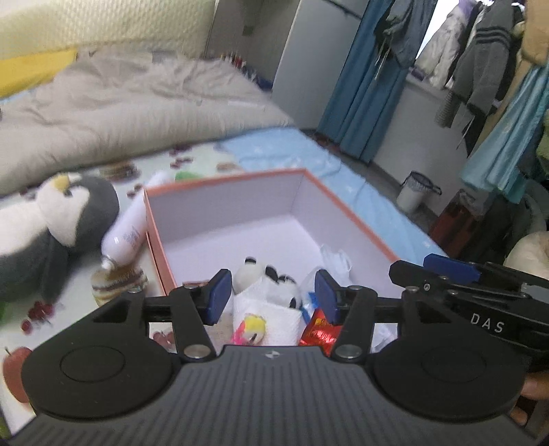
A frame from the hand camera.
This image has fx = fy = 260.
depth at the orange-rimmed box @ (346,209) (metres) ... 0.425
depth to point (349,361) (metres) ... 0.057
point (484,214) camera distance (metres) ... 1.233
